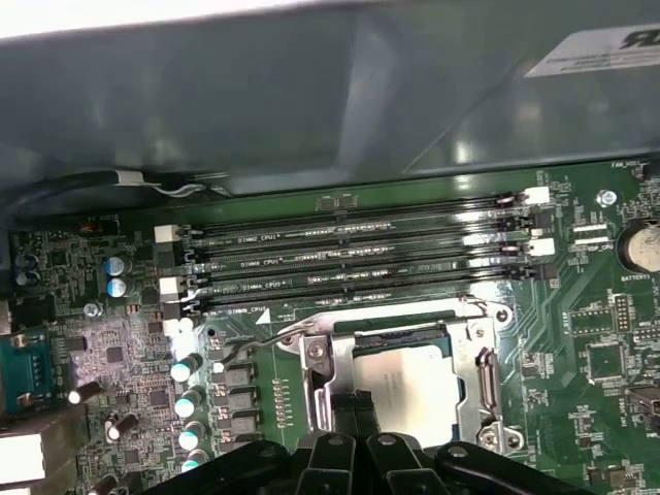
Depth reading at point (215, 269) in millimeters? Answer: 173 millimetres
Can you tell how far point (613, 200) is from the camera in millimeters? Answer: 178 millimetres
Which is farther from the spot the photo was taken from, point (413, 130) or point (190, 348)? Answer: Point (190, 348)
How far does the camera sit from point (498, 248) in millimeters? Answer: 175 millimetres
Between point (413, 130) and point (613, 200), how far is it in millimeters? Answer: 124 millimetres
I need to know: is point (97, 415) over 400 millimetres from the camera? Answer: No
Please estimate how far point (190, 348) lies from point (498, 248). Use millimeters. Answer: 139 millimetres
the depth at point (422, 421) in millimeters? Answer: 170 millimetres
